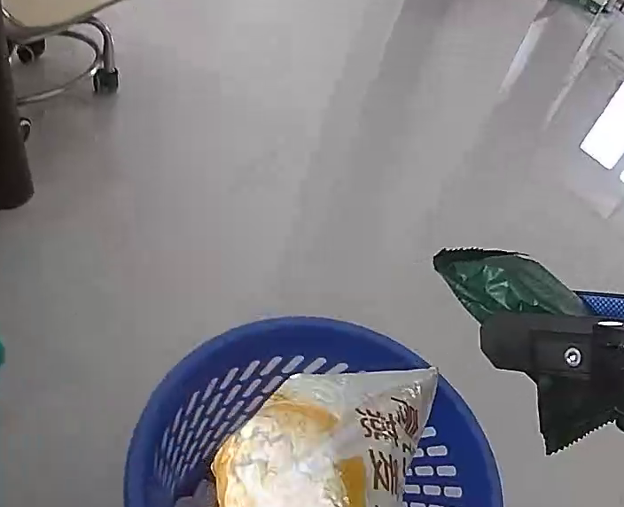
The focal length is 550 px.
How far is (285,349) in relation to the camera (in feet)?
1.299

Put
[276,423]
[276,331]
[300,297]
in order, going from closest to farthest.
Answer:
1. [276,423]
2. [276,331]
3. [300,297]

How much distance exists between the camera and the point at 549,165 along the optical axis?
1255 millimetres

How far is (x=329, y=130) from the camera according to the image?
3.411ft

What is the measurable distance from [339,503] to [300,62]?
48.65 inches

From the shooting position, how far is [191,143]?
904 mm

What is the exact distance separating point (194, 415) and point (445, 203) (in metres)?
0.723

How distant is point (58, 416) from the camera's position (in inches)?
20.95

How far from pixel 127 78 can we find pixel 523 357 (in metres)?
1.030

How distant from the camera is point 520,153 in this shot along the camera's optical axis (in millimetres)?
1239

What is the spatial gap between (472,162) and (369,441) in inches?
43.42

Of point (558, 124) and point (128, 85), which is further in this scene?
point (558, 124)

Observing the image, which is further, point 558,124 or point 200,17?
point 558,124

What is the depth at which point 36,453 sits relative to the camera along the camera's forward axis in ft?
1.634

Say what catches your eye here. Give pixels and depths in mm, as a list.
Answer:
- crinkly yellow-and-white snack packet [307,497]: 87 mm

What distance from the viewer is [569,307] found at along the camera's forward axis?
17.6 centimetres

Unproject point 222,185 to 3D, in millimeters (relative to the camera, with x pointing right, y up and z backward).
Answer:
(-138, 110, -849)

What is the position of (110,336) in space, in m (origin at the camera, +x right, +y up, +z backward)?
(-0.242, -0.092, -0.618)
